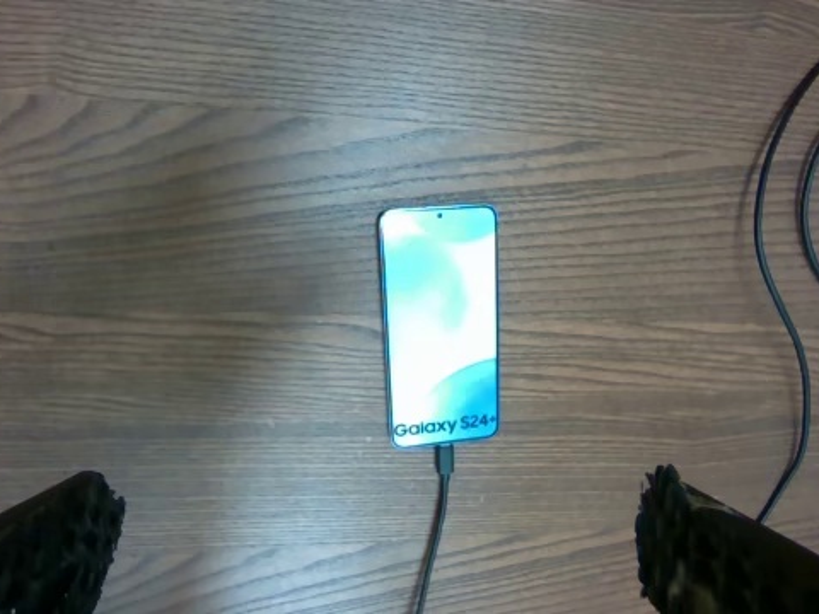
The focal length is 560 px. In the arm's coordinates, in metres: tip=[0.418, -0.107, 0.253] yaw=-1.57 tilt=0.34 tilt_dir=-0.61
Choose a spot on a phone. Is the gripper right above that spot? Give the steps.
Phone: at (439, 239)
Where the gripper would land: (301, 287)
Offset right in the image ≈ 0.084 m
Offset up in the image ≈ 0.030 m
Image right, in the arm's axes = (cos(yaw), sin(yaw)) = (cos(-1.57), sin(-1.57)) = (0.001, -1.000)
Image up, in the arm's axes = (-sin(yaw), cos(yaw)) = (1.000, 0.001)
Move = offset right * image right + offset up * image up = 0.084 * (0.001, -1.000) + 0.030 * (1.000, 0.001) = (0.030, -0.084) m
Goal = tip + move = (0.418, -0.107) + (0.030, -0.084) = (0.448, -0.191) m
Distance to move = sqrt(0.030^2 + (-0.084)^2) = 0.089 m
Lined up (within 0.02 m)? 0.089 >= 0.02, so no
